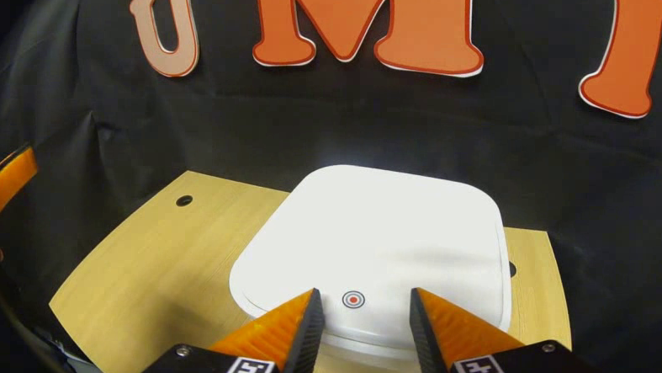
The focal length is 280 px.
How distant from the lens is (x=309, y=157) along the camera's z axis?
545 millimetres

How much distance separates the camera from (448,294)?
0.153m

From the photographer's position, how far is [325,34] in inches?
12.61

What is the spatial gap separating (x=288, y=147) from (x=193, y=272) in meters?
0.367

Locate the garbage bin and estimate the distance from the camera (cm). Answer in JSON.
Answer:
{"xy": [373, 248], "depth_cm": 19.3}

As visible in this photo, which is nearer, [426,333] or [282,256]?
[426,333]

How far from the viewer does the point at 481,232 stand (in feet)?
0.629

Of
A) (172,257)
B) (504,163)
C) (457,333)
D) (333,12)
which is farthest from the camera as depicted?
(172,257)

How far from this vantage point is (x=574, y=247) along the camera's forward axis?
404 mm

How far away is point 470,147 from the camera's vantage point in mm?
377

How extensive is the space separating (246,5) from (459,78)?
1.139ft

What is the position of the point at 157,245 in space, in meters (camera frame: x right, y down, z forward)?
(-0.451, 0.172, 0.574)

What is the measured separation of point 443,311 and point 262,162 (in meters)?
0.576

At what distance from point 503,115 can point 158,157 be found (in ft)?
3.034

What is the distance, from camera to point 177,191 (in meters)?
0.766

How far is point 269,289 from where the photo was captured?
17.2 centimetres

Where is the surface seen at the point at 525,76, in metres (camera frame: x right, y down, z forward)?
(0.248, -0.163, 0.254)

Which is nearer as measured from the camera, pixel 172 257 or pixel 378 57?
pixel 378 57
